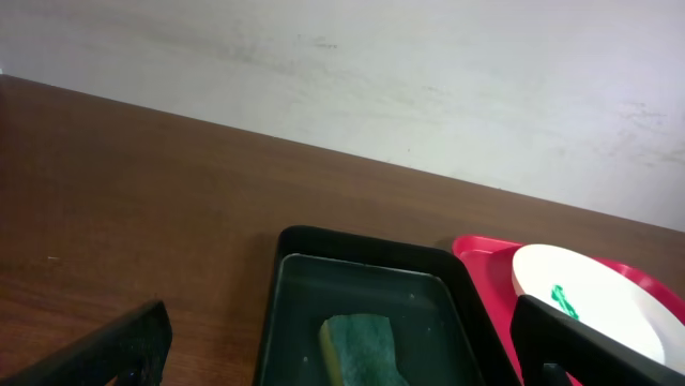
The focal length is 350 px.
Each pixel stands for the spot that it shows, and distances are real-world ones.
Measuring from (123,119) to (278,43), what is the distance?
0.889 feet

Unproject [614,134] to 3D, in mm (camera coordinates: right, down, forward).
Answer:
(474, -104, 600)

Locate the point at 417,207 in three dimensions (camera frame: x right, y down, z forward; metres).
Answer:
(0.112, 0.020, 0.523)

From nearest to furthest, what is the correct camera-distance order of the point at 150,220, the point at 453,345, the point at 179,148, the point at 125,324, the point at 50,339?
the point at 125,324 < the point at 50,339 < the point at 453,345 < the point at 150,220 < the point at 179,148

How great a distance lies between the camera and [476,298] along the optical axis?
1.065ft

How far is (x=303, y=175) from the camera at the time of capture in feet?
1.711

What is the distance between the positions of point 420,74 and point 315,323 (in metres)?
0.430

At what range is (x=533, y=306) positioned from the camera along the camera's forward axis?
0.086 metres

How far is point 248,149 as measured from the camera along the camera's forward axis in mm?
552

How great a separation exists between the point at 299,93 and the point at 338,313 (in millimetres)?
393

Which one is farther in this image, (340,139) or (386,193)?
(340,139)

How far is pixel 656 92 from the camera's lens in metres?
0.564

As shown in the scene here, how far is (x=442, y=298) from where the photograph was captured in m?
0.355

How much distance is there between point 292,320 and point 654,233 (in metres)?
0.735

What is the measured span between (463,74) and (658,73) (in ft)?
1.012

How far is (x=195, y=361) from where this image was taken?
24.6cm

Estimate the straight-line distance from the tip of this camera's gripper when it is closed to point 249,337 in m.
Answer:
0.209

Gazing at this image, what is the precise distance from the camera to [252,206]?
426 mm

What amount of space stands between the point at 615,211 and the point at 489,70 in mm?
400

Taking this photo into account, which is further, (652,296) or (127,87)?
(127,87)

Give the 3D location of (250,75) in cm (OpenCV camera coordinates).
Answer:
(-15.2, -19.4, 56.9)

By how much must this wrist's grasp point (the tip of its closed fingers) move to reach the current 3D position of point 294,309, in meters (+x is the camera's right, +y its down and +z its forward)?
(-0.041, 0.066, 0.207)

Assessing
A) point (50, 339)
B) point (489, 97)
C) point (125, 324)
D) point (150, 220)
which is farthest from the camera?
point (489, 97)

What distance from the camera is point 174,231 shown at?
1.169 feet

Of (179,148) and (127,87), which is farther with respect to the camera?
(127,87)

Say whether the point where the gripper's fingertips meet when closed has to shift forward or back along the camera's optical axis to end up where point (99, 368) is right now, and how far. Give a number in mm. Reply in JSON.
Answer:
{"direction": "back", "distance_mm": 26}

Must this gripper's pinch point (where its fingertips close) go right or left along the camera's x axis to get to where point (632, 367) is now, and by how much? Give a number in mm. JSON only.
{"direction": "right", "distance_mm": 50}
